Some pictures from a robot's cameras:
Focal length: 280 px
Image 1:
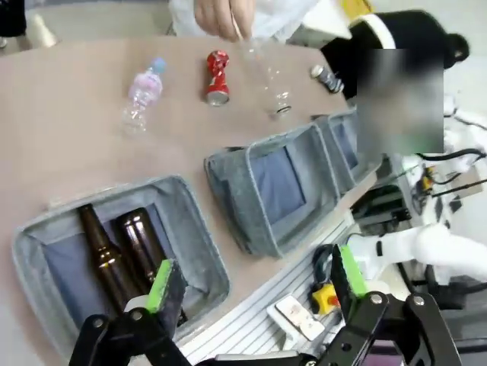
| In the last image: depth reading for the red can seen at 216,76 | 0.58 m. |
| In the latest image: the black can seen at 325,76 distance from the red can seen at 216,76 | 0.51 m. |
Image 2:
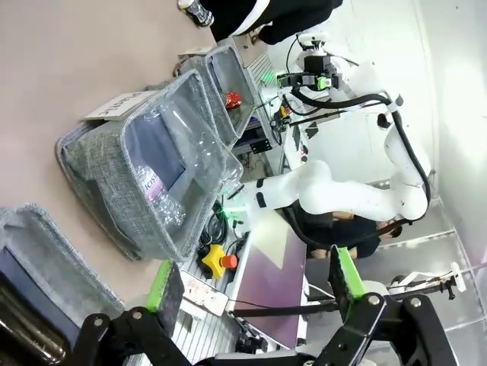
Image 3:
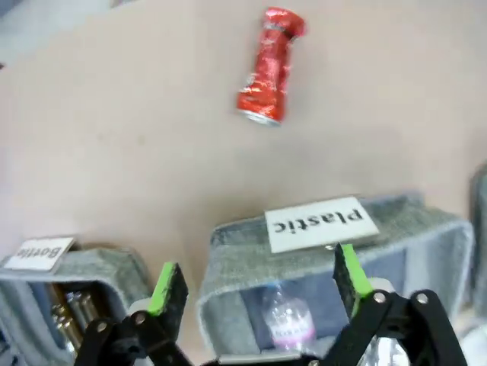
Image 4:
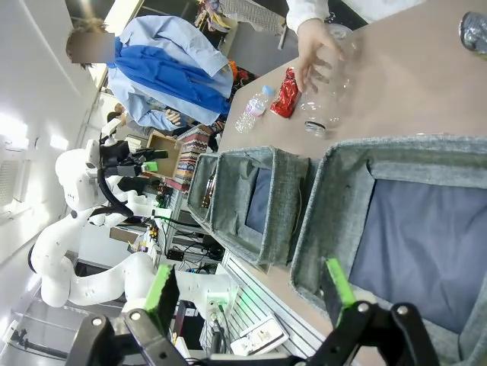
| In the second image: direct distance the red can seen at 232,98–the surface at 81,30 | 0.52 m. |
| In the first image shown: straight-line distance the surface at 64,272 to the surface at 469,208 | 3.58 m. |
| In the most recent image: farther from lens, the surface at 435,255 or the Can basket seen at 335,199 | The Can basket seen at 335,199. |
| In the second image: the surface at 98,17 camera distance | 0.39 m. |
